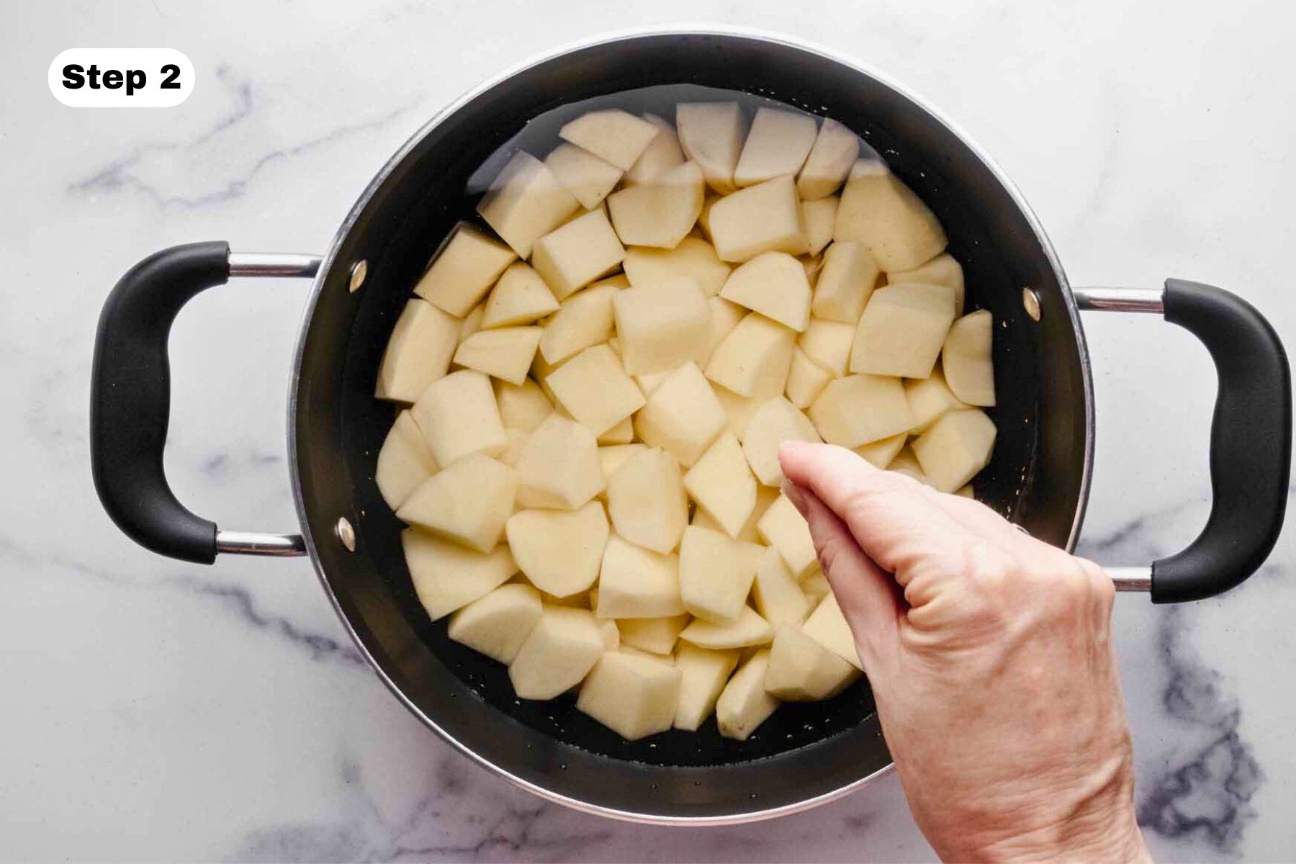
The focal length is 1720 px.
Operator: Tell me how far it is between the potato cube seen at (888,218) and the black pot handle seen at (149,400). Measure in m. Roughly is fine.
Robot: about 0.27 m
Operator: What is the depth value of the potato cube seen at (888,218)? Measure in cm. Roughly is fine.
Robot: about 63 cm
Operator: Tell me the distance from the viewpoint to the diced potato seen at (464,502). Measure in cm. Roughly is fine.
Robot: about 62 cm
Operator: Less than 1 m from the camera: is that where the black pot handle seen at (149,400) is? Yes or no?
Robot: yes
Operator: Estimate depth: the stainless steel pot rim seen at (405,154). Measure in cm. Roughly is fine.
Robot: about 56 cm
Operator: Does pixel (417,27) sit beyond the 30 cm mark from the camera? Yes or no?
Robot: yes
